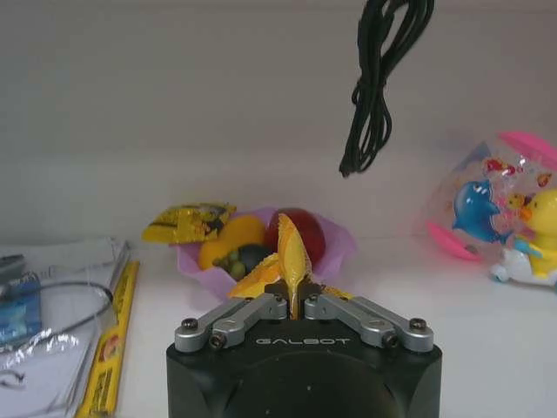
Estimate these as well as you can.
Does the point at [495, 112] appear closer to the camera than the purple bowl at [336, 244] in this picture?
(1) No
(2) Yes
(1) No
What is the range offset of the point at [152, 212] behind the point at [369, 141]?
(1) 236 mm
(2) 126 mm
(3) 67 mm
(1) 236 mm
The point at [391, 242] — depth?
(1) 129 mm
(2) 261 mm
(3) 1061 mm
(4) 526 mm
(4) 526 mm
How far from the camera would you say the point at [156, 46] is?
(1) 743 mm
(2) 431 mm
(2) 431 mm
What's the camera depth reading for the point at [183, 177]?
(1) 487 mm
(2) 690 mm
(1) 487 mm
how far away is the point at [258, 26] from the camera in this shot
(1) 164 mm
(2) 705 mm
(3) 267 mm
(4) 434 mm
(4) 434 mm
